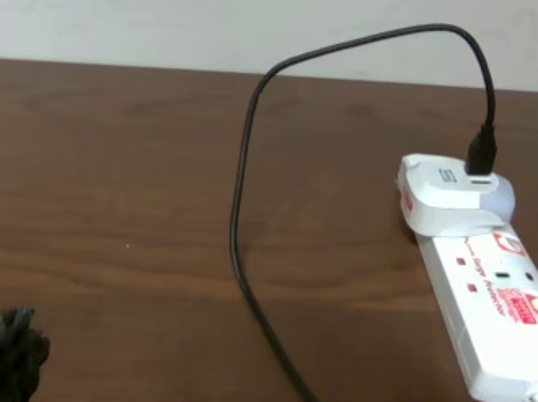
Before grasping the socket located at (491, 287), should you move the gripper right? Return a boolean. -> True
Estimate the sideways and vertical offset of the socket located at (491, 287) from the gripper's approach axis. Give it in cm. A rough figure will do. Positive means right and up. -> [12, -13]
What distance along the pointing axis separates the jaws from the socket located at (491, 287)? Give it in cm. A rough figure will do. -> 17
